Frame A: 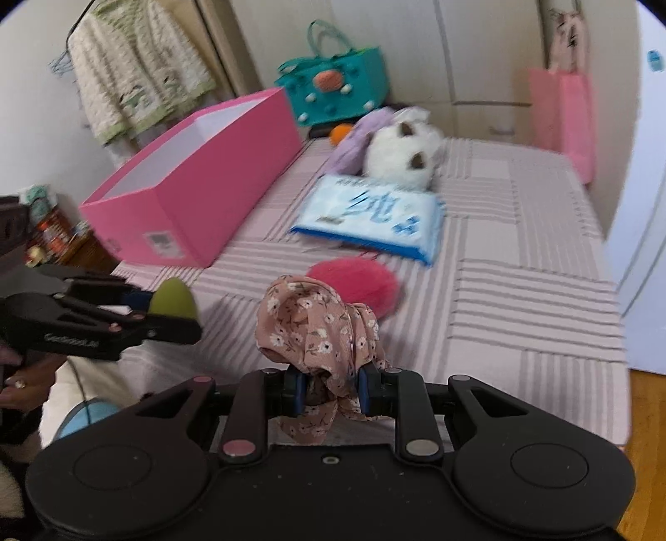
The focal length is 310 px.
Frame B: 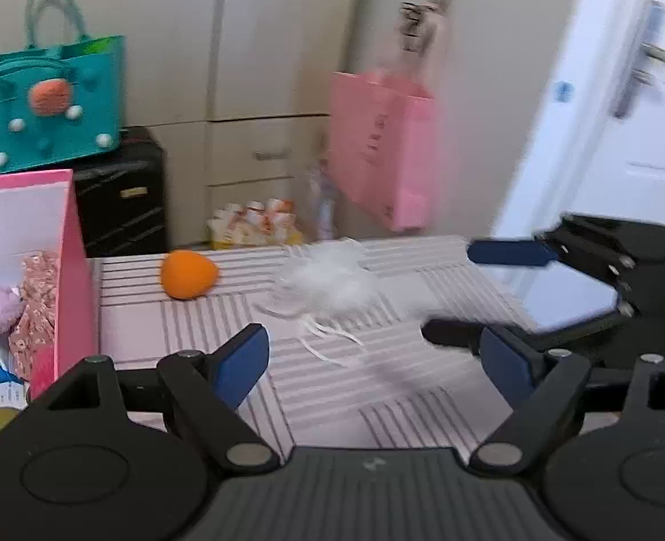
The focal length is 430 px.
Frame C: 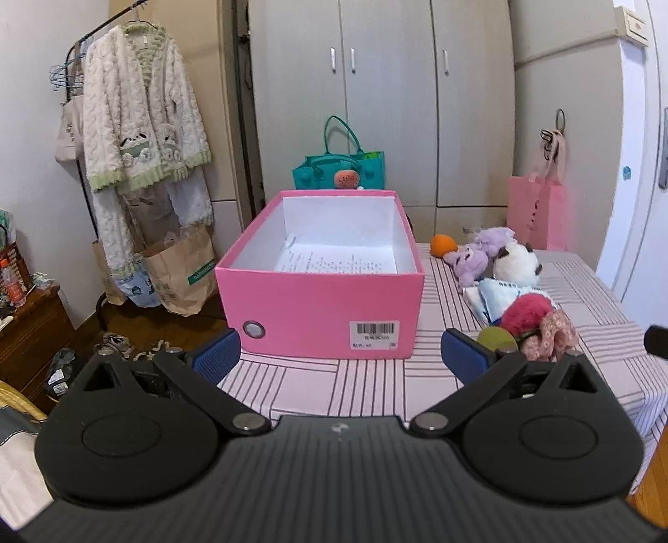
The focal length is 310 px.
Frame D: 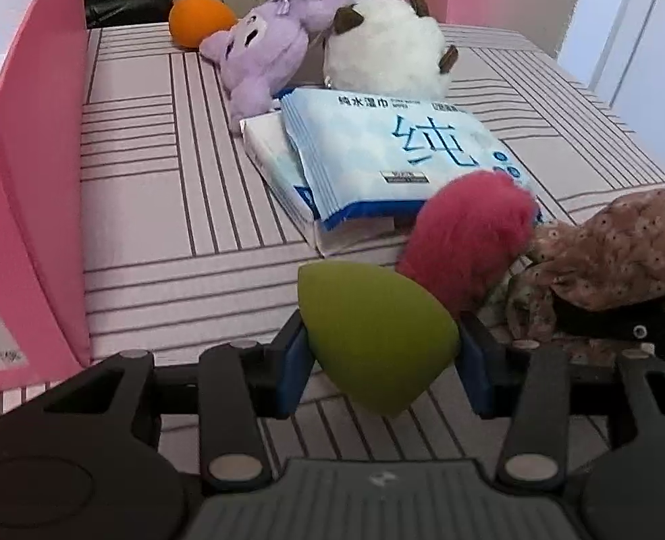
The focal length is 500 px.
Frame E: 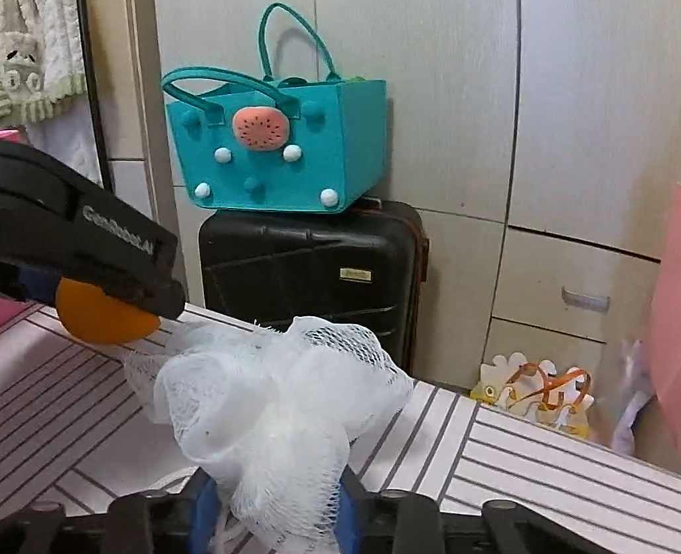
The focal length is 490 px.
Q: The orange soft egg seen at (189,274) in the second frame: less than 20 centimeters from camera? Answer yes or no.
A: no
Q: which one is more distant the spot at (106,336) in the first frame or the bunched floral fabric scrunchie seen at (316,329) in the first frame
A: spot at (106,336) in the first frame
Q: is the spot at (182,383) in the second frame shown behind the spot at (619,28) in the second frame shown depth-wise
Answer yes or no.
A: no
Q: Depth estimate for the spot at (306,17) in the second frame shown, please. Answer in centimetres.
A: 92.1
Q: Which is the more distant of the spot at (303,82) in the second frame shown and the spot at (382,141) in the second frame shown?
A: spot at (303,82) in the second frame shown
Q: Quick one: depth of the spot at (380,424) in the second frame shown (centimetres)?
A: 29.3
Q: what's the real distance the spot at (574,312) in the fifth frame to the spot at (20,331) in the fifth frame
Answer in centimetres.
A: 89.8
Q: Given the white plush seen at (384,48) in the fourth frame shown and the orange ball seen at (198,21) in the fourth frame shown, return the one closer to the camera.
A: white plush
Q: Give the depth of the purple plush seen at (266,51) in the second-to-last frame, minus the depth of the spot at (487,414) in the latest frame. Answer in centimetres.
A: 5.9
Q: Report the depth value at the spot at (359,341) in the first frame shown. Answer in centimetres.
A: 12.5
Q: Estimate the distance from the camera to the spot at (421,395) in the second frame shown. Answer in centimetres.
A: 31.9
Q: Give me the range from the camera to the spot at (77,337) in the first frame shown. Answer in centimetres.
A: 12.8
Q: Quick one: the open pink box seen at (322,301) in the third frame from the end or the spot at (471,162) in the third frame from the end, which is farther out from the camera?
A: spot at (471,162) in the third frame from the end
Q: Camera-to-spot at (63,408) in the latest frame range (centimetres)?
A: 19.0
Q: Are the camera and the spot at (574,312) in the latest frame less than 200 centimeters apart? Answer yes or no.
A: yes
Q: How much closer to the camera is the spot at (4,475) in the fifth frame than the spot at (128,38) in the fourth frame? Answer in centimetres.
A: 18.7
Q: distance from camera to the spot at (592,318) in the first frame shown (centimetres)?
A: 17.1
